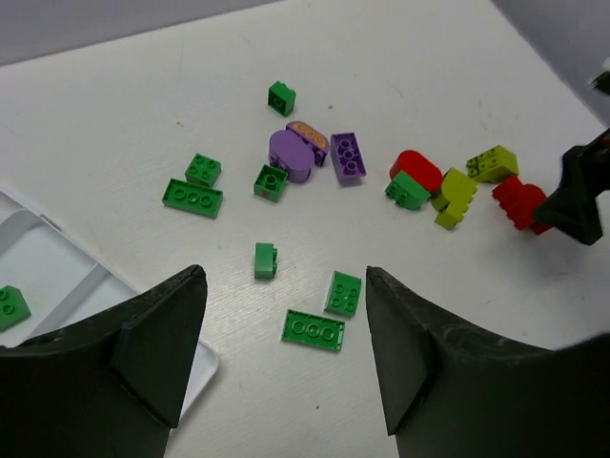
> With the green lego at x=17, y=314 as reference, answer right or left: where is the purple brick at x=348, y=162 in the image?
right
> Looking at this photo, which direction (right or left) should the gripper shift to avoid the green brick at x=303, y=328?
left
> What vertical direction in the picture is the purple brick at x=348, y=162 from the green lego at x=17, y=314, up or down?
up
> Which vertical direction in the frame gets the purple brick at x=348, y=162 over to the green brick at x=303, y=328?
down
